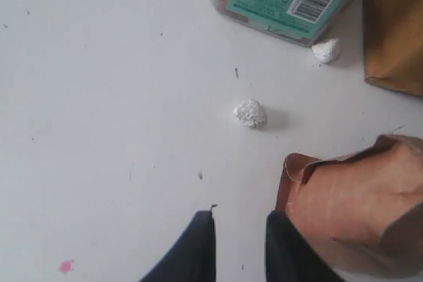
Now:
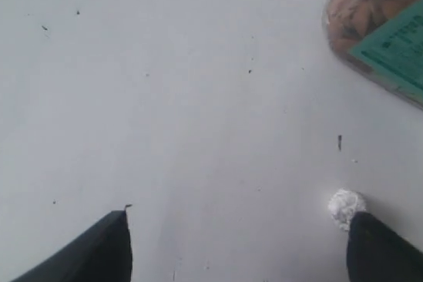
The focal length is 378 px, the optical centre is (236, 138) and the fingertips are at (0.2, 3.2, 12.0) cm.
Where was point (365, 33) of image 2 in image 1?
out of view
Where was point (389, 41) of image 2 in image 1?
out of view
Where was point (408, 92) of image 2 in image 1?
[276, 29]
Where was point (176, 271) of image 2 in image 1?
[130, 173]
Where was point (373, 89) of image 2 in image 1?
[253, 34]
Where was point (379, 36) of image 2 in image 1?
out of view
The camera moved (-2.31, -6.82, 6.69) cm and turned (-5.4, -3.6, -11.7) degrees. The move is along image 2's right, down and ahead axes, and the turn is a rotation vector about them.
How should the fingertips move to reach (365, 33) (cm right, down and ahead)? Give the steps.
Same point in image 1: out of view, so can't triangulate
Depth ≈ 16.1 cm
Right of the camera = (x − centre x) × depth ÷ focal length = (365 − 236) × 16.1 ÷ 378 = 5.5 cm
Down from the camera = (y − centre y) × depth ÷ focal length = (33 − 138) × 16.1 ÷ 378 = -4.5 cm
Offset = (right, down, depth) − fingertips = (5.5, -4.5, 16.1) − (0.2, 3.2, 12.0) = (5.3, -7.7, 4.1) cm
Between the fingers? no
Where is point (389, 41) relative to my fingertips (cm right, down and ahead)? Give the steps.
Same point in image 1: out of view, so can't triangulate
Depth ≈ 15.6 cm
Right of the camera ≈ 6.2 cm
Down from the camera ≈ -3.9 cm
Offset = (right, down, depth) − fingertips = (6.2, -3.9, 15.6) − (0.2, 3.2, 12.0) = (6.0, -7.1, 3.6) cm
Between the fingers? no
